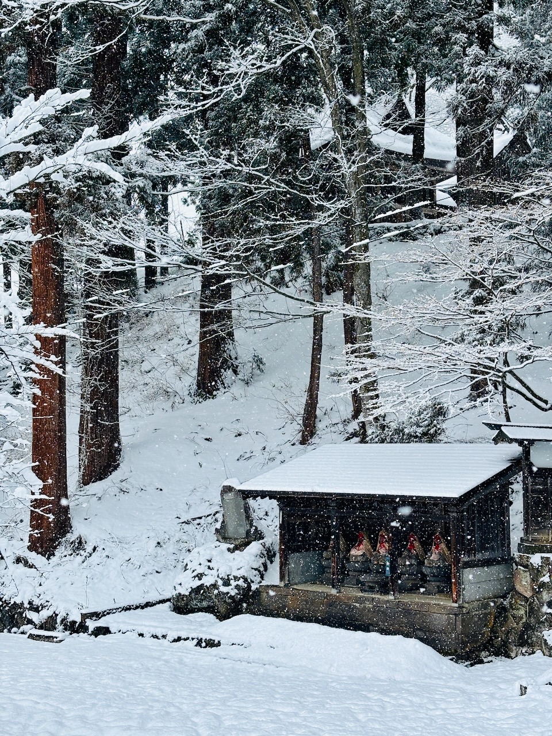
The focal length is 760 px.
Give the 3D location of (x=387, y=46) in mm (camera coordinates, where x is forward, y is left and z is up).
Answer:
(18359, -2690, 7737)

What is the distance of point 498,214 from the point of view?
1285 centimetres

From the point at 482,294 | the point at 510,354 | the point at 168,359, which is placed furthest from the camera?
the point at 168,359

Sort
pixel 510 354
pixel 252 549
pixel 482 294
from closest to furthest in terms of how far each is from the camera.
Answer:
pixel 252 549 → pixel 482 294 → pixel 510 354

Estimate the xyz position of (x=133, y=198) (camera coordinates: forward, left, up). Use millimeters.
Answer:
(19938, 3717, 4423)

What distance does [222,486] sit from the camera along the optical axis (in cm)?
1424

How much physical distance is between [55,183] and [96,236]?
66.9 inches

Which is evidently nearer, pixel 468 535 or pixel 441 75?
pixel 468 535

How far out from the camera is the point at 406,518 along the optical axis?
39.2 ft

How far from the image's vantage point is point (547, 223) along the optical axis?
16.8 meters

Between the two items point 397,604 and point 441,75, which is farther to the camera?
point 441,75

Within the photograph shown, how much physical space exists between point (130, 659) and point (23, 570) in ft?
13.6

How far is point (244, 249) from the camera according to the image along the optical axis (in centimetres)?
1928

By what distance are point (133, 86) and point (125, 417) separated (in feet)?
32.2

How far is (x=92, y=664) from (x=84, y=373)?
8987mm

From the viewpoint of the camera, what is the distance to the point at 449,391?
12.0m

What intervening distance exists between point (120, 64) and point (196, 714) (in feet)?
51.5

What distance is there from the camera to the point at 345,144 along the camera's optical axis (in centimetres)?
1616

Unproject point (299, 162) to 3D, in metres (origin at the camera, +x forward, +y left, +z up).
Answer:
(18.52, -0.56, 4.99)

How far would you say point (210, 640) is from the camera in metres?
12.2

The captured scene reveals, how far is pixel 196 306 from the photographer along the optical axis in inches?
1065

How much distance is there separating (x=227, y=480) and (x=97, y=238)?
5.64 meters

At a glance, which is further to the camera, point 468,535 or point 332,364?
point 332,364
